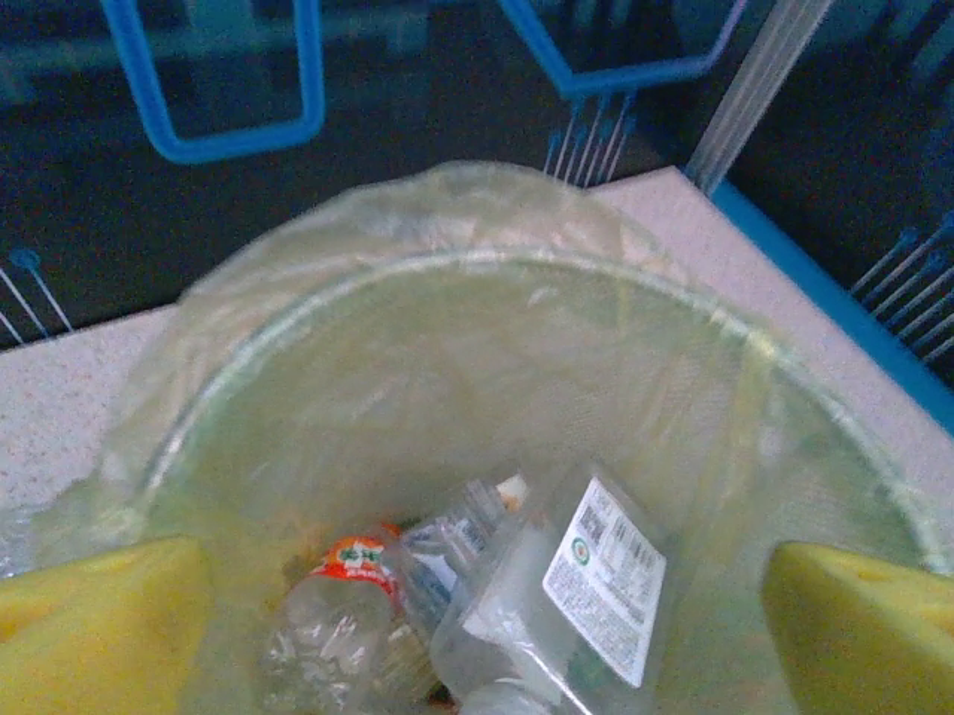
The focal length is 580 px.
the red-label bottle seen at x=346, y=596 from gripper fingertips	21.6 centimeters
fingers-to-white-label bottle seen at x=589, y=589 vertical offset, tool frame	down: 13.8 centimeters
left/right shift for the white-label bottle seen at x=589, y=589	right: 4.7 centimeters
